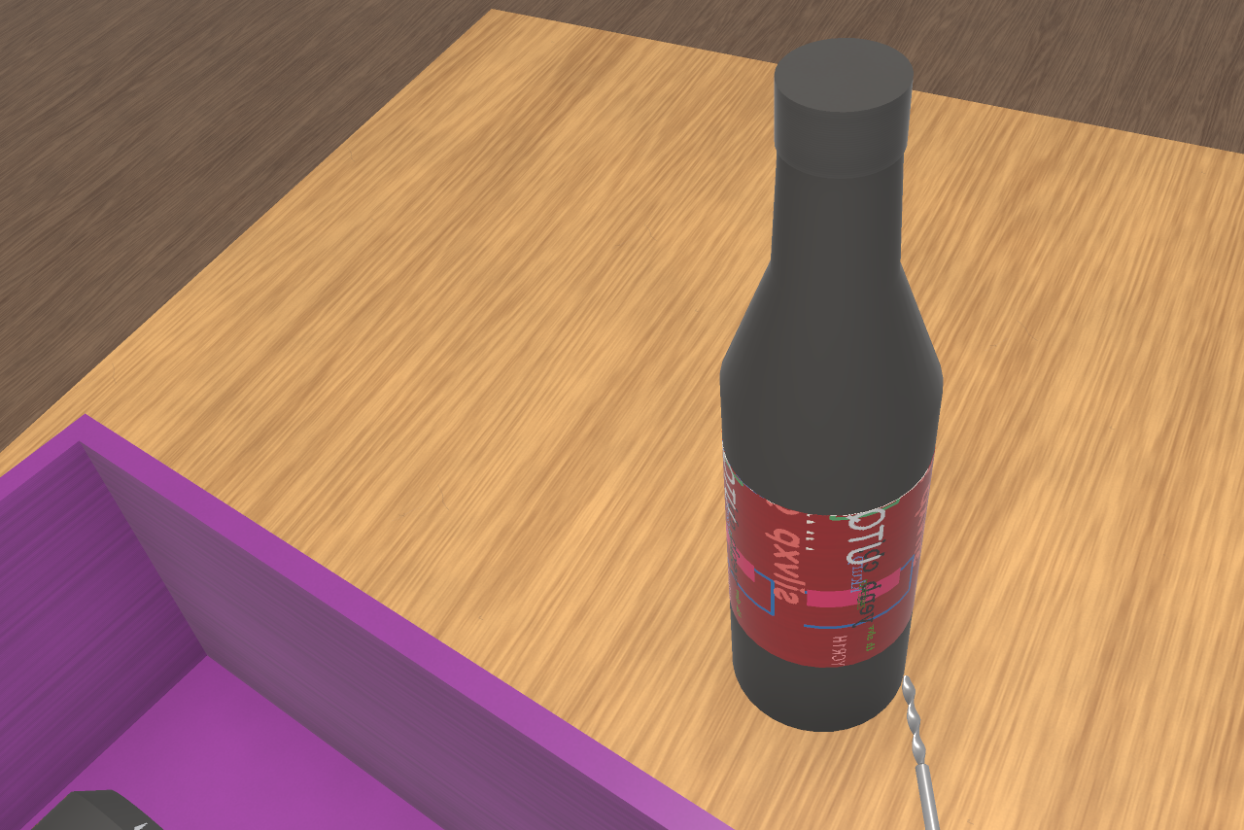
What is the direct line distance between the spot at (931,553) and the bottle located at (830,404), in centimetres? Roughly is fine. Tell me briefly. About 17 cm.
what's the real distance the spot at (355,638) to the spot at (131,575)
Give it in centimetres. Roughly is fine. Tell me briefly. Roughly 13 cm.
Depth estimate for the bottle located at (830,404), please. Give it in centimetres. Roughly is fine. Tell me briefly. 31 cm, roughly.
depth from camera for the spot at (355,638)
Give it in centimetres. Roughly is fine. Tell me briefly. 33 cm or so.
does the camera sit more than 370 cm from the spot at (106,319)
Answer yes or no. no
